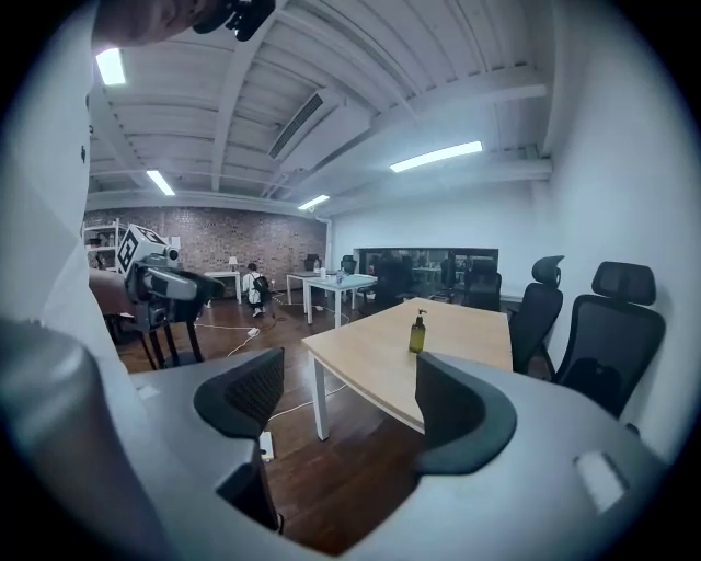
closer one (the spot at (389, 302), the spot at (277, 242)): spot at (389, 302)
the spot at (360, 219) camera range (feet): 13.2
the spot at (418, 225) camera range (feet): 9.7
the spot at (360, 158) depth from viewpoint (feet): 7.0
